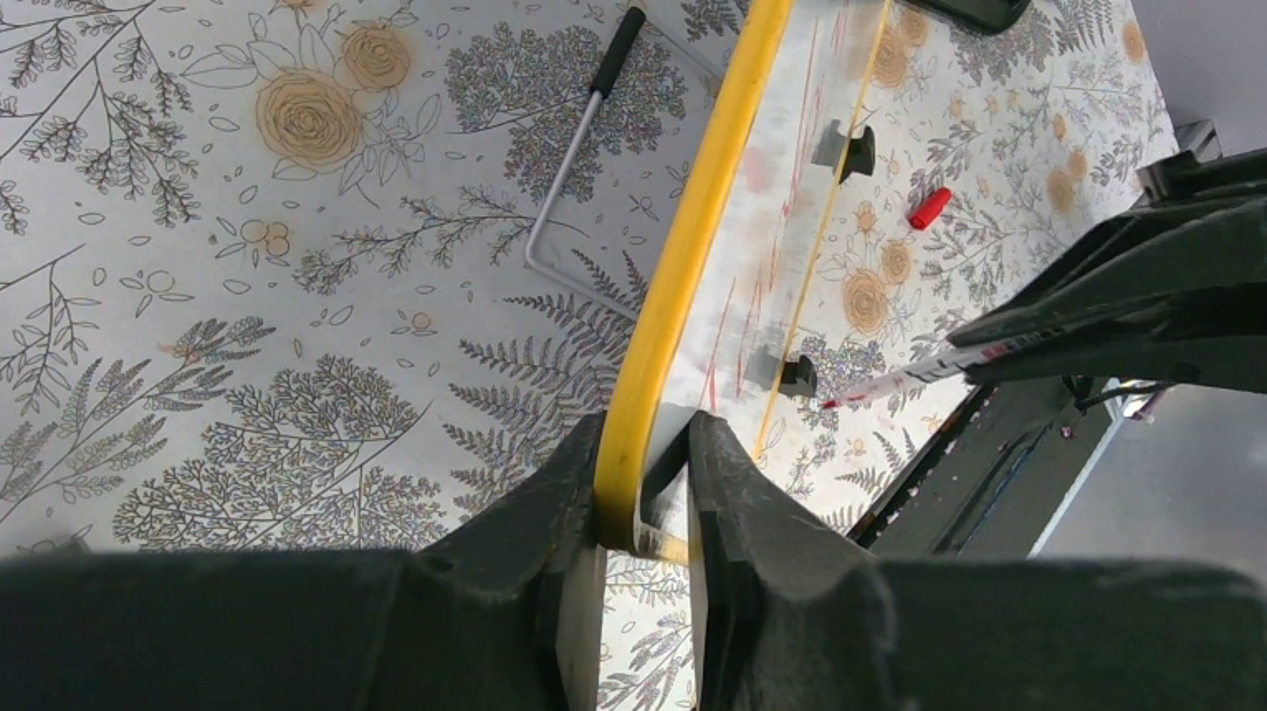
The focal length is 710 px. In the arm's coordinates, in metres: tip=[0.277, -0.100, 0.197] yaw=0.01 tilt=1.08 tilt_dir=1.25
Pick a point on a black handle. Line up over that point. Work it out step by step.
Black handle: pixel (631, 25)
Spot straight below the gripper: (438, 426)
Offset right in the picture ≈ 0.087 m
Offset up in the picture ≈ 0.206 m
Picture right, in the arm's axes = (cos(yaw), sin(yaw)) = (cos(0.01), sin(0.01)) = (1.000, 0.010)
Picture up, in the arm's axes = (-sin(yaw), cos(yaw)) = (-0.010, 1.000)
Move = offset right × picture right + offset up × picture up = 0.087 × (1.000, 0.010) + 0.206 × (-0.010, 1.000) = (0.085, 0.207) m
New position = tip + move = (0.277, -0.100) + (0.085, 0.207) = (0.362, 0.107) m
Distance to move = √(0.085² + 0.207²) = 0.224 m
Lined up to begin with (within 0.02 m)? 0.224 ≥ 0.02, so no
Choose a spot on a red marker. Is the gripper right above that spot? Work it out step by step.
Red marker: pixel (928, 210)
Spot straight below the gripper: (438, 426)
Offset right in the picture ≈ 0.320 m
Offset up in the picture ≈ 0.145 m
Picture right, in the arm's axes = (cos(yaw), sin(yaw)) = (cos(0.01), sin(0.01)) = (1.000, 0.010)
Picture up, in the arm's axes = (-sin(yaw), cos(yaw)) = (-0.010, 1.000)
Move = offset right × picture right + offset up × picture up = 0.320 × (1.000, 0.010) + 0.145 × (-0.010, 1.000) = (0.319, 0.148) m
New position = tip + move = (0.277, -0.100) + (0.319, 0.148) = (0.596, 0.048) m
Distance to move = √(0.319² + 0.148²) = 0.352 m
Lined up (within 0.02 m)? 0.352 ≥ 0.02, so no
